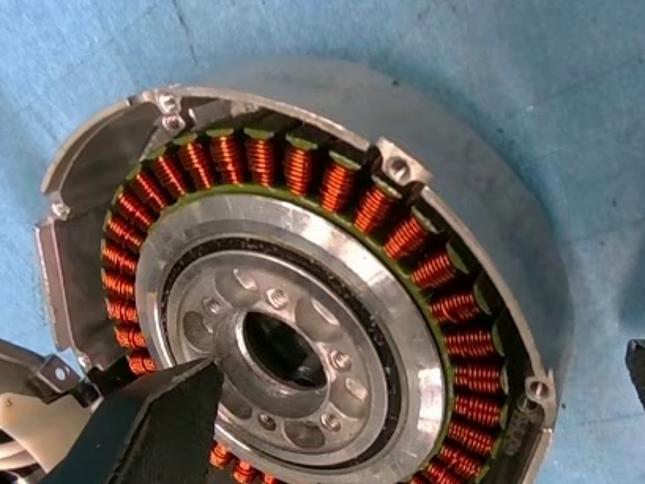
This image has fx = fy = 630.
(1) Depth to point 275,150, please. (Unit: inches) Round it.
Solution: 4 inches or so.
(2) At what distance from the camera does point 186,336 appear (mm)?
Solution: Roughly 120 millimetres from the viewpoint.
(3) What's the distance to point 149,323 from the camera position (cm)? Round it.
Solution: Close to 12 centimetres.
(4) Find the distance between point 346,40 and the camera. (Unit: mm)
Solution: Estimated at 108 millimetres.
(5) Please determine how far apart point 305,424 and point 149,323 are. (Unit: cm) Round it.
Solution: Straight line: 4 centimetres.
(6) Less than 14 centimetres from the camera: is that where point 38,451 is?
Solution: yes
